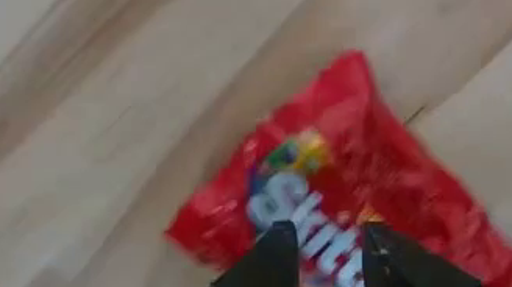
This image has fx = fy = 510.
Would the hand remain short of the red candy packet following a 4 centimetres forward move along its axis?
No
